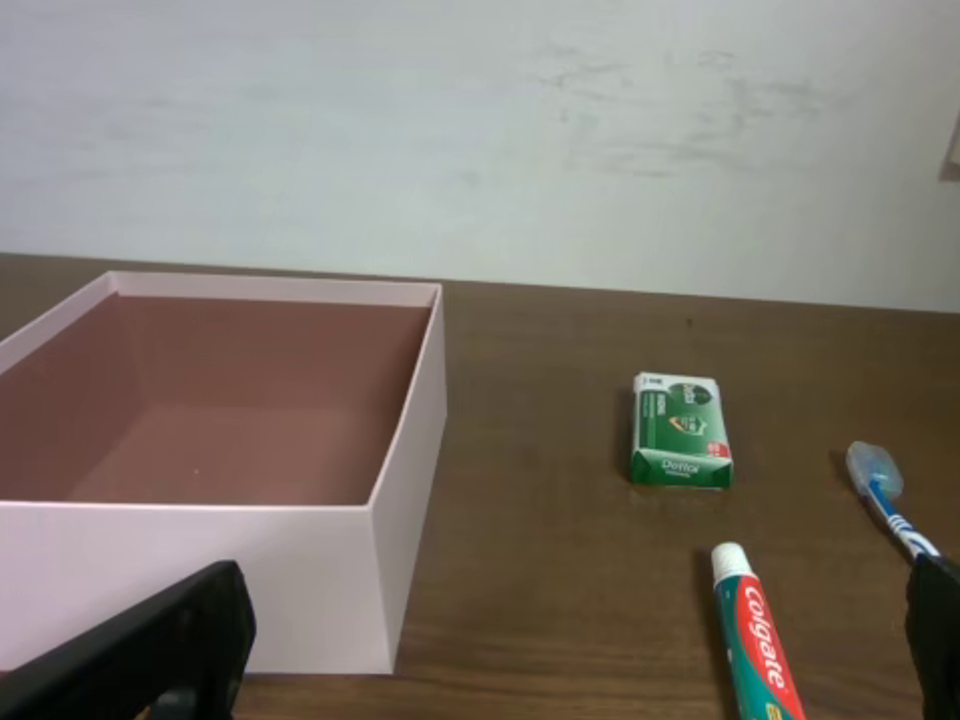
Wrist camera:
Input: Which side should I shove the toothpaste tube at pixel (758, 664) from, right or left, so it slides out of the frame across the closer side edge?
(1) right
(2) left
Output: 2
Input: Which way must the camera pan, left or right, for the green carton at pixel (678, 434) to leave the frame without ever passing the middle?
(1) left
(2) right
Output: 1
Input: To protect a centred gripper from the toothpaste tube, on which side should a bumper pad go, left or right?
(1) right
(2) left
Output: 1
